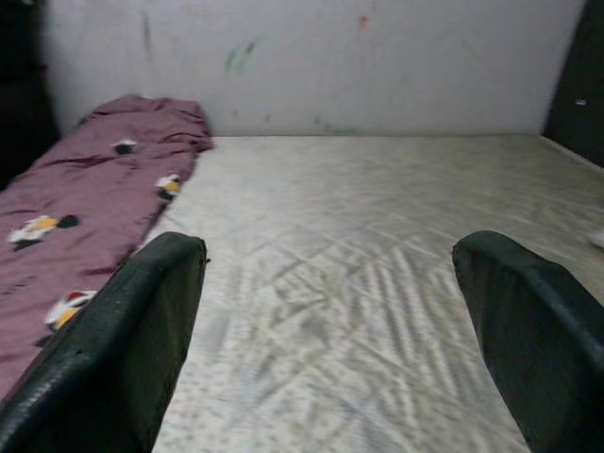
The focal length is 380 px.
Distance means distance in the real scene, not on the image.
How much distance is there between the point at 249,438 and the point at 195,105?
1183mm

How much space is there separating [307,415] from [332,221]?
0.489 m

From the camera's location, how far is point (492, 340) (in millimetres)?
87

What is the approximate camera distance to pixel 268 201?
3.250 feet

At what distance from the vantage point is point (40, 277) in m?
0.703

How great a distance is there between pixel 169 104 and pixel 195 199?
1.781ft

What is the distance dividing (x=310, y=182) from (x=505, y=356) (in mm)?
1015

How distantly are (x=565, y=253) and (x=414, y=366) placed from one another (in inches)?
18.69

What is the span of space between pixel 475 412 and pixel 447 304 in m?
0.202

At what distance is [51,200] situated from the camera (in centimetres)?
95.9

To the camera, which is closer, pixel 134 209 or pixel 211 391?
pixel 211 391

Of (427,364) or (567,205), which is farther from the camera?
(567,205)

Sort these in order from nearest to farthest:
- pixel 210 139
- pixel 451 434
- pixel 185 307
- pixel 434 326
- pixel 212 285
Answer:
pixel 185 307 → pixel 451 434 → pixel 434 326 → pixel 212 285 → pixel 210 139

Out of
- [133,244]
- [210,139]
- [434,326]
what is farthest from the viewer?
[210,139]

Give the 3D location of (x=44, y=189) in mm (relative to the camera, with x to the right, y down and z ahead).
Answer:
(-679, -91, 1006)

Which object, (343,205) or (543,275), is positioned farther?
(343,205)

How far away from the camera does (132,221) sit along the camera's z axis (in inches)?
34.40

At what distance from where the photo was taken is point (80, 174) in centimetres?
107.6

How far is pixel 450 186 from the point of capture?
106.8 cm

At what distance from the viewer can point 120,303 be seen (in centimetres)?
6.5

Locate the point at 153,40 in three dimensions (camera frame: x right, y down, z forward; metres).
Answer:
(-0.513, -0.628, 1.309)

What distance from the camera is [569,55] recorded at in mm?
1299

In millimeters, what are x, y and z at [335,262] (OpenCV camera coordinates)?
(64, 78, 762)
